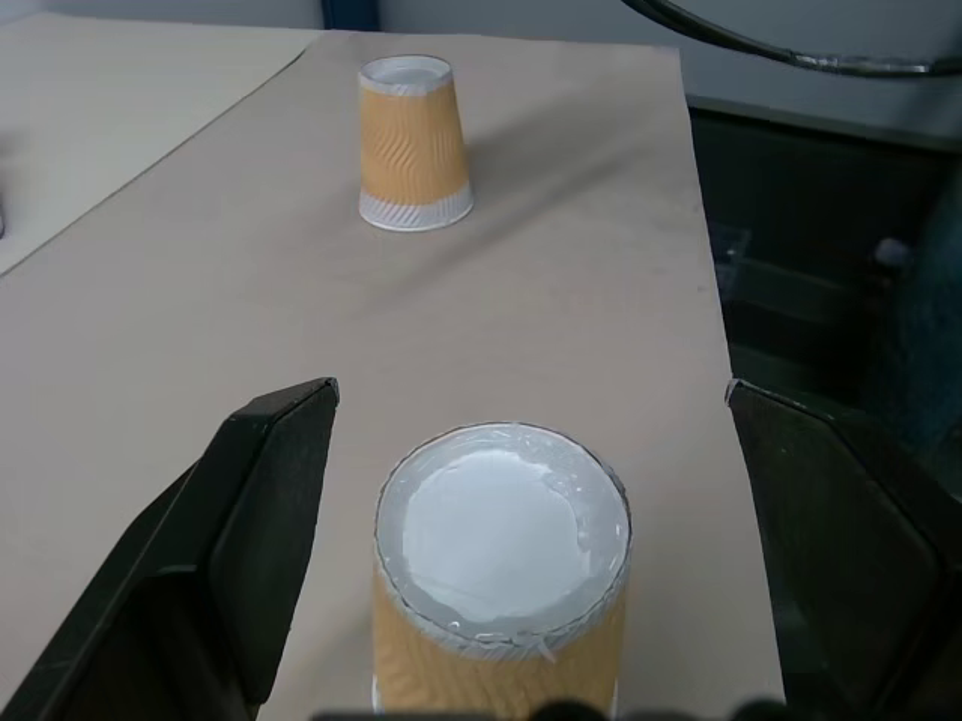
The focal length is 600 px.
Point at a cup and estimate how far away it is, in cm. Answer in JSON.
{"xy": [415, 188], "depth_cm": 34.3}
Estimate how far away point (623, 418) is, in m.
0.25
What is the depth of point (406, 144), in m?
0.33
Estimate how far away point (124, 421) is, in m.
0.25
